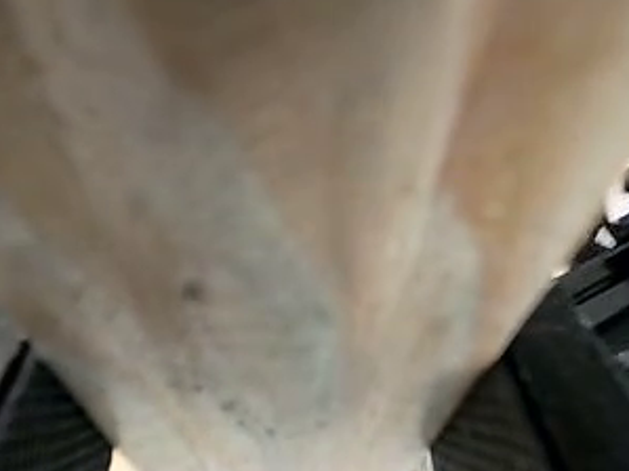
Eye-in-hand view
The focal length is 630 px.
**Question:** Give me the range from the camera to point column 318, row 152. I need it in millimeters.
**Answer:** 45 millimeters

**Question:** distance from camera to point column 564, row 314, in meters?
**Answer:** 0.069 meters

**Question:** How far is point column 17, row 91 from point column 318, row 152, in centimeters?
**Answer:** 2.1 centimeters

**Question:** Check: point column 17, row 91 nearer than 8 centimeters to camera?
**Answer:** yes

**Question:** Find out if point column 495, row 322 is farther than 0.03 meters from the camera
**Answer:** yes

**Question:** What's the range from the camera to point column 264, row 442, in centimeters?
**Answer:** 7.1 centimeters

